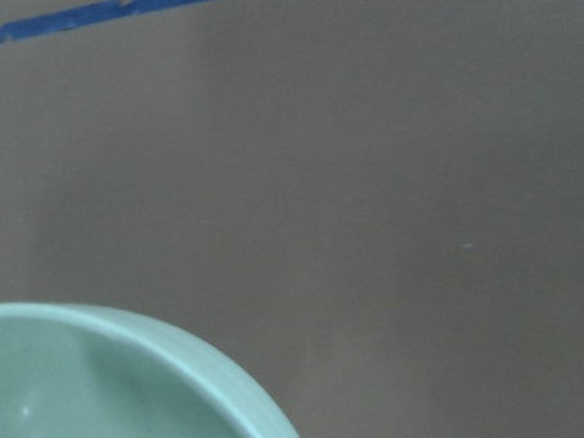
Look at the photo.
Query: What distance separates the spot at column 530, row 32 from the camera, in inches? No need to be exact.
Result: 9 in
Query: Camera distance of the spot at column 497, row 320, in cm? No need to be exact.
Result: 24 cm
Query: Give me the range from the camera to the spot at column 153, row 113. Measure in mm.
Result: 281 mm
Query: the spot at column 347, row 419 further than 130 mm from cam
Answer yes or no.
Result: yes
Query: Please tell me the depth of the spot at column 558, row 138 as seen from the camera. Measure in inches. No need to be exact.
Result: 9 in
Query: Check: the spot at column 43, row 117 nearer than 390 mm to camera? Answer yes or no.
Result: yes
